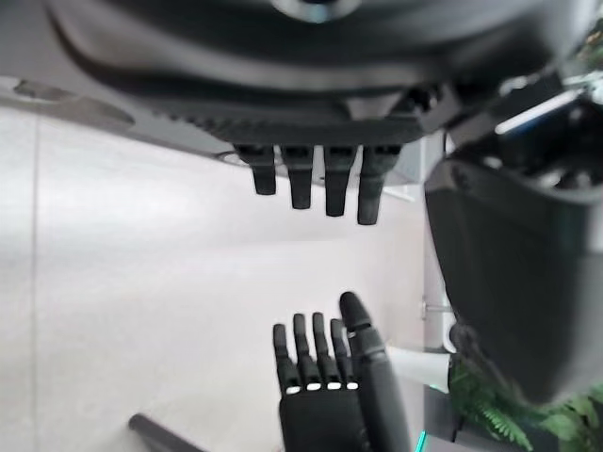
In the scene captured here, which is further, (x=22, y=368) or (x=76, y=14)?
(x=22, y=368)

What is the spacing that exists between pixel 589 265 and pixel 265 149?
0.096 meters

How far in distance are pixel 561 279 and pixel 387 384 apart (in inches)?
6.30

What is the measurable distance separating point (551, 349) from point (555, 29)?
0.259 feet

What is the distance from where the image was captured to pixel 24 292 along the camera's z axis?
0.470 m

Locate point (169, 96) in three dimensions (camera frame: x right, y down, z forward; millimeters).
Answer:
(-28, -26, 55)

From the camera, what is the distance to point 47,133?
1.628ft

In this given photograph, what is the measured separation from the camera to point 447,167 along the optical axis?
0.079 m

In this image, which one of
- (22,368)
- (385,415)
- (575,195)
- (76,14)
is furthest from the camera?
(22,368)

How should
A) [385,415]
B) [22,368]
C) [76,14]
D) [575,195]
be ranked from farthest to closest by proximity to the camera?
[22,368], [385,415], [575,195], [76,14]

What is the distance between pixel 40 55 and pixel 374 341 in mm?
228

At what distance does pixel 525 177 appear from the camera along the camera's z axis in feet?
0.222

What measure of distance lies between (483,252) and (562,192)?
2.4 cm

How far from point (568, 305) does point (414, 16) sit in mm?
75

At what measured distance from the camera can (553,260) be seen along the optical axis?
0.069 m

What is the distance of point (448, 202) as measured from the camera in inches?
3.31

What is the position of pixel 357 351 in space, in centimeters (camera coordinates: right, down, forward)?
(3.0, 8.5, 20.5)

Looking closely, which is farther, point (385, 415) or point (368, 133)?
point (385, 415)

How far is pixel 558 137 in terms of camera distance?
0.200ft

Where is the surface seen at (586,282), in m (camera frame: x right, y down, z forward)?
(0.063, 0.012, 0.067)

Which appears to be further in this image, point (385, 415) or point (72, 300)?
point (72, 300)

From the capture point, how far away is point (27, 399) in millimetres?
467

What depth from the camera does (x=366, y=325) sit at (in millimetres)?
217
